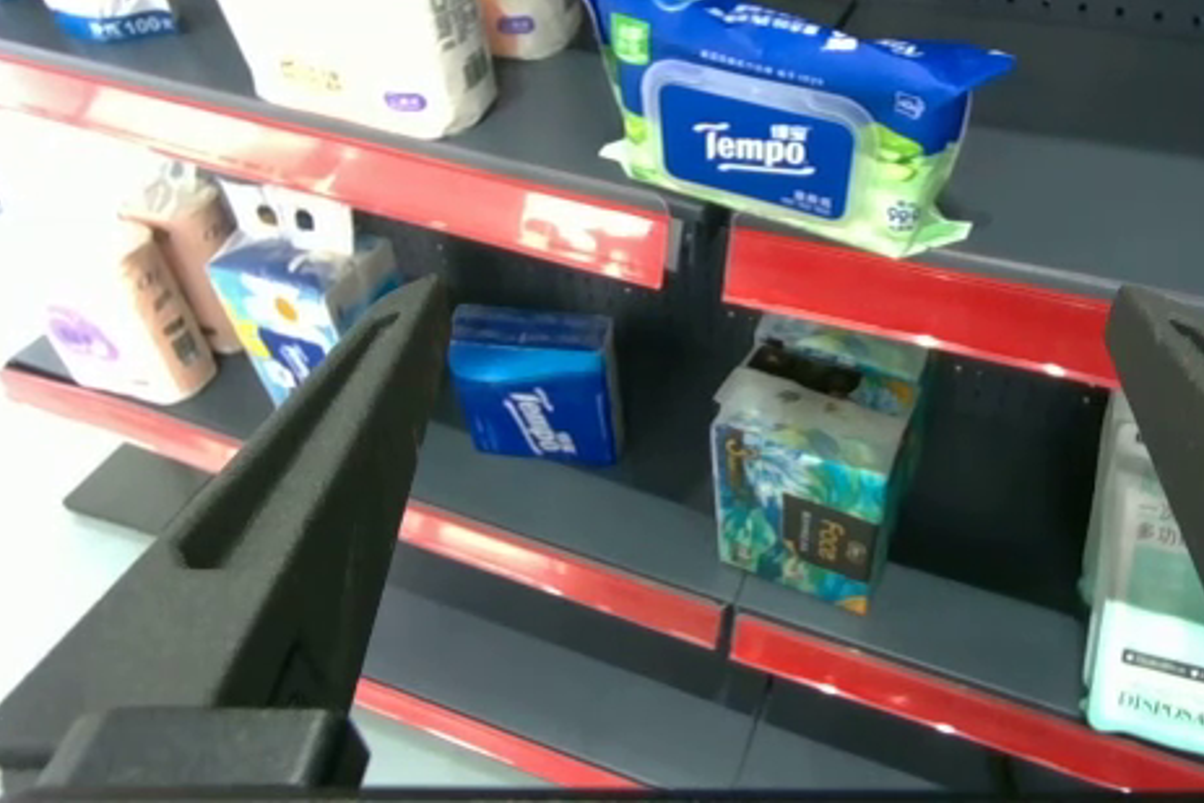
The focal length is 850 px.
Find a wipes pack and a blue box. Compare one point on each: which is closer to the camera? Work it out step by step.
Wipes pack: pixel (791, 118), depth ≈ 36.0 cm
Blue box: pixel (531, 359), depth ≈ 66.7 cm
Comparison: 36.0 < 66.7
Closer: wipes pack
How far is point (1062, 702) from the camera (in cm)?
60.9
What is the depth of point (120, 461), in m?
1.22
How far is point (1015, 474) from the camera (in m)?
0.76
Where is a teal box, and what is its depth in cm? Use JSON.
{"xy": [295, 294], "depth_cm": 64.5}
